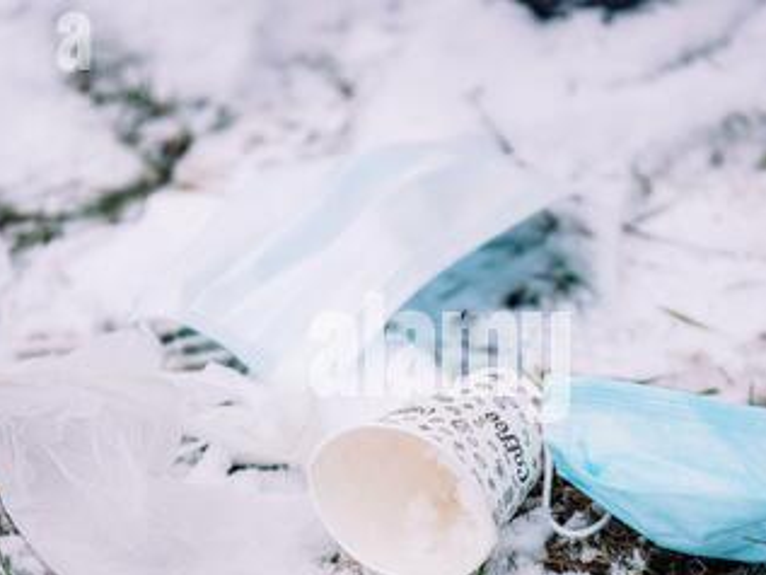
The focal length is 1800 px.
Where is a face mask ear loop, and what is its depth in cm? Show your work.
Location: (549, 503)
Endpoints: (542, 445), (585, 537)
Span in the image = √((585 − 542)² + (537 − 445)²) = 102 px
Actual span ≈ 3.6 cm
Depth = focal length × actual span / span in the image = 1800 × 3.6 / 102 = 63.5 cm
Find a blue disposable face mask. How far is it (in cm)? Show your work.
Location: (344, 245)
Endpoints: (141, 312), (532, 172)
Span in the image = √((532 − 141)² + (312 − 172)²) = 415 px
Actual span ≈ 17.4 cm
Depth = focal length × actual span / span in the image = 1800 × 17.4 / 415 = 75.5 cm
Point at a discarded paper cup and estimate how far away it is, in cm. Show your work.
Location: (431, 479)
Endpoints: (337, 539), (540, 407)
Span in the image = √((540 − 337)² + (539 − 407)²) = 242 px
Actual span ≈ 8.7 cm
Depth = focal length × actual span / span in the image = 1800 × 8.7 / 242 = 64.7 cm
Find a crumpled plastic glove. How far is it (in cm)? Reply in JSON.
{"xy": [175, 530], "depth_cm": 64.0}
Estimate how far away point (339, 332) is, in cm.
71.5
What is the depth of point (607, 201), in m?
0.807
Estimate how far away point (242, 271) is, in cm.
74.0
